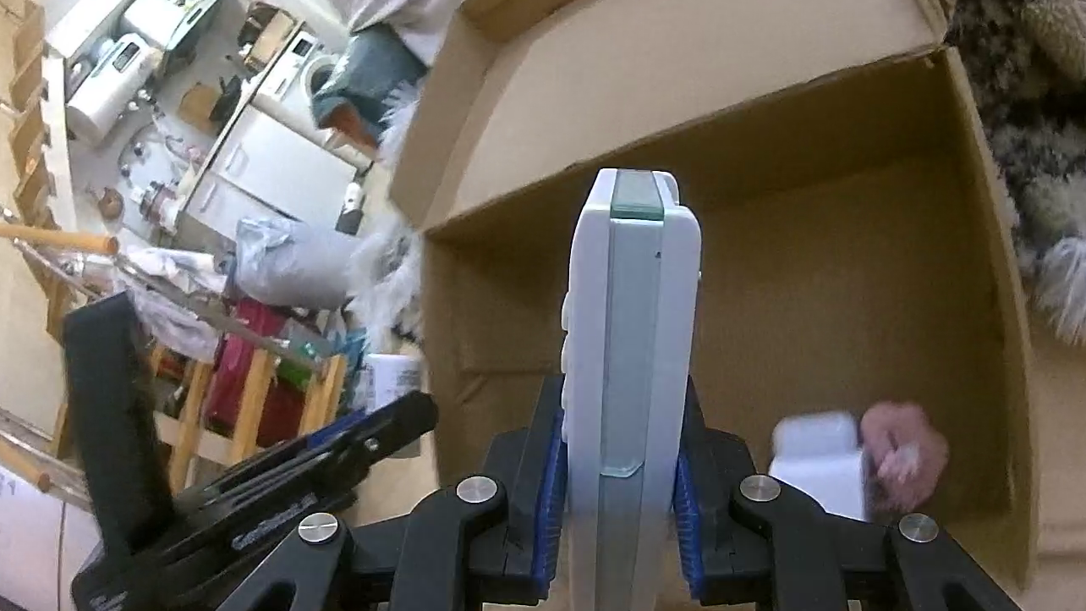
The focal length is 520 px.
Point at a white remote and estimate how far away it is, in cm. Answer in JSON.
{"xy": [634, 243], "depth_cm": 7.8}
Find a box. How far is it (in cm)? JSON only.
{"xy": [738, 25], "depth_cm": 20.0}
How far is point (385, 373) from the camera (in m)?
0.21
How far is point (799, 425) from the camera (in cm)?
23.2
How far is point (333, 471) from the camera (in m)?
0.14
